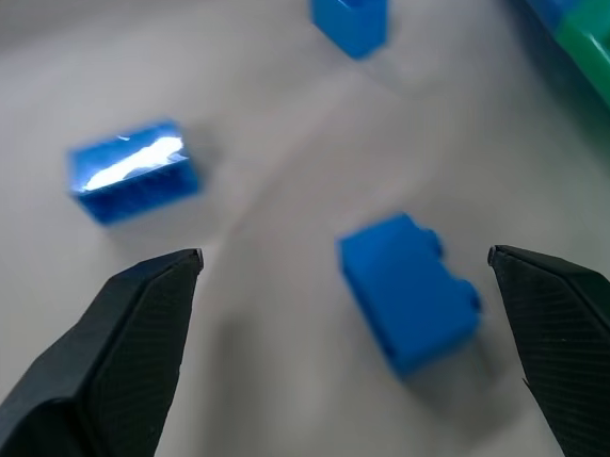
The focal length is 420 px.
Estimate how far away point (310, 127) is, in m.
0.15
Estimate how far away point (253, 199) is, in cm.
13.3
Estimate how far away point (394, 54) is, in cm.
16.5
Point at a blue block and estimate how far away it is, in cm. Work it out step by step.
Pixel: (135, 172)
Edges: (72, 194), (187, 154)
Size in the image = √((187 - 72)² + (194 - 154)²) = 122 px
Physical size ≈ 3.3 cm
Depth = focal length · physical size / size in the image = 420 · 3.3 / 122 = 11.4 cm
